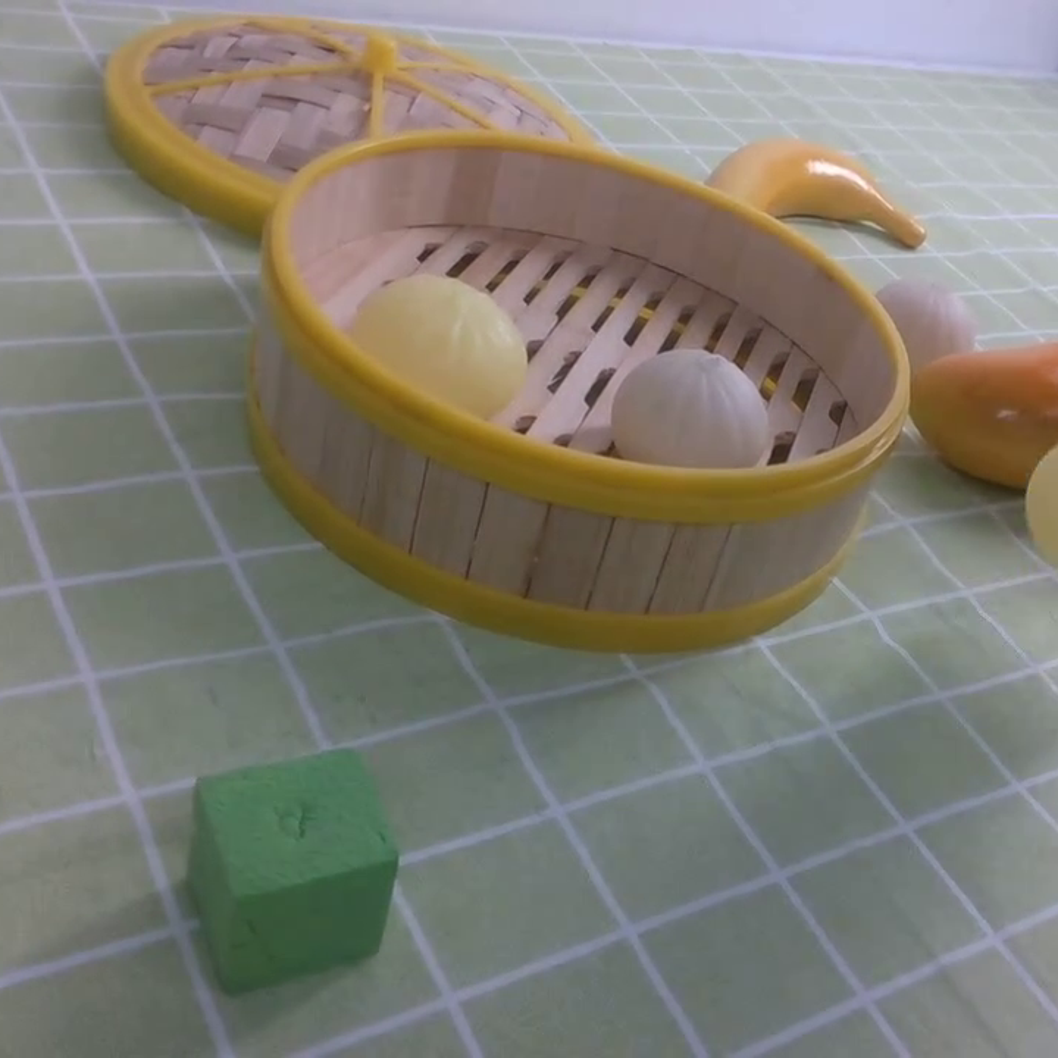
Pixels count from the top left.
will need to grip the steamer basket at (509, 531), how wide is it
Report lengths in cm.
19.5 cm
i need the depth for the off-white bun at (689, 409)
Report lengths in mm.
407 mm
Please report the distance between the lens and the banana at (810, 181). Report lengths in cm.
68.3 cm
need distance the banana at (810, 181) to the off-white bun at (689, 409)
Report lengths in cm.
31.8 cm
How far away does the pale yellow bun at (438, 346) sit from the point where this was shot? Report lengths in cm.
40.0 cm
